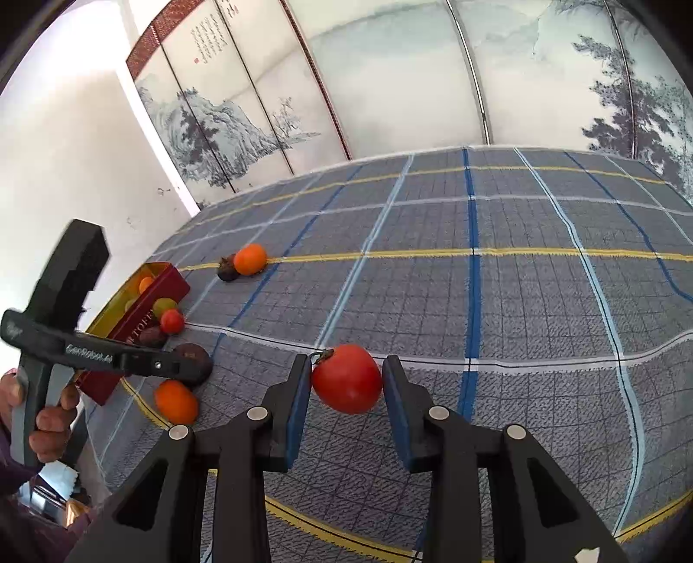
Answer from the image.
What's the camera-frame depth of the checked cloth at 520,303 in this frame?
Approximately 15 centimeters
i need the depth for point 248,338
Approximately 22 centimeters
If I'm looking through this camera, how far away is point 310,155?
Approximately 106 centimeters
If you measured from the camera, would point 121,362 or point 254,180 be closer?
Point 121,362
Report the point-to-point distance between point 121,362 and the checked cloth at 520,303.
Approximately 26 centimeters
